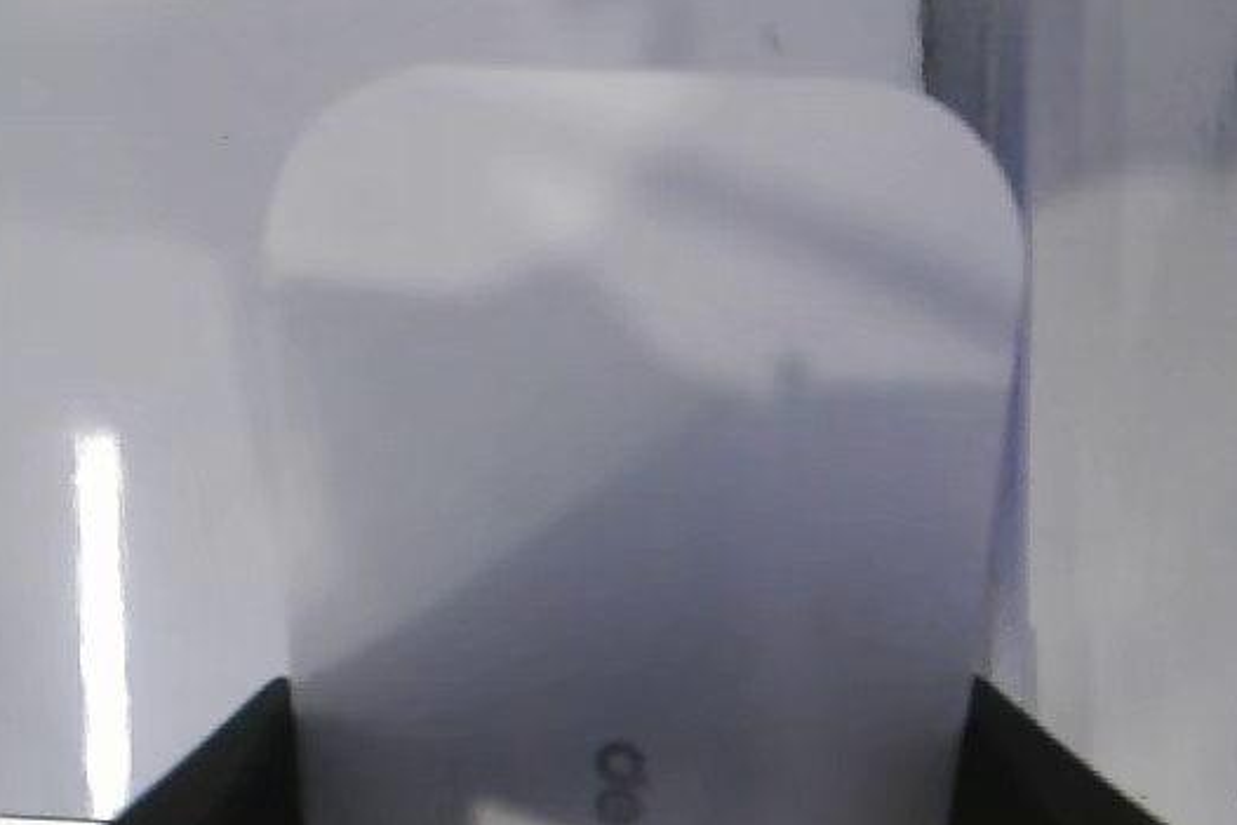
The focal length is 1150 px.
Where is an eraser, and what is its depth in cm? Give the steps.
Location: (636, 452)
Endpoints: (290, 587), (986, 587)
Size in pixels = 986 - 290 = 696 px
Actual size ~ 6.0 cm
Depth = focal length * actual size / size in pixels = 1150 * 6.0 / 696 = 9.9 cm
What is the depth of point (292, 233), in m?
0.092
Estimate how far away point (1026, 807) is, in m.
0.090
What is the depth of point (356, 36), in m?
0.230
